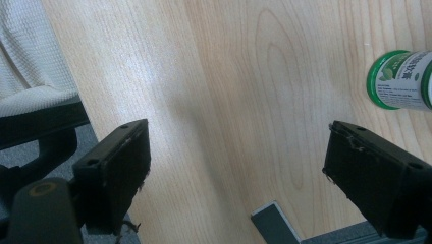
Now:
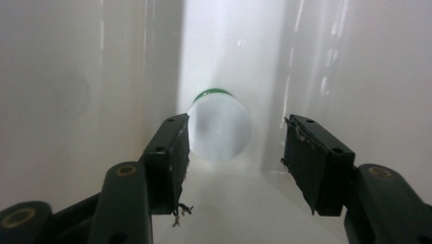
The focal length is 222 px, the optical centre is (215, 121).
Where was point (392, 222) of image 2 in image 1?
on the gripper
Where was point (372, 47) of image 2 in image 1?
out of view
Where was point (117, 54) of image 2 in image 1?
out of view
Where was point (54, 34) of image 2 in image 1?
out of view
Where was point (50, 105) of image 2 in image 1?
out of view
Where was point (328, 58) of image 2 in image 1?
out of view
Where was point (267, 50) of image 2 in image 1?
out of view
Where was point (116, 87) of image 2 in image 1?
out of view
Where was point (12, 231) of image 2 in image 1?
on the gripper
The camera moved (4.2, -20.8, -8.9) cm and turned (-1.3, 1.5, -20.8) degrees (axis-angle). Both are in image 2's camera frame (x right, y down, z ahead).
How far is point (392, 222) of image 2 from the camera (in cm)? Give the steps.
Same point in image 1: it moves with the camera, so can't triangulate
Depth ≈ 5.0 cm
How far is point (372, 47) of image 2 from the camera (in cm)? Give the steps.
Same point in image 1: out of view, so can't triangulate
Depth ≈ 17.6 cm
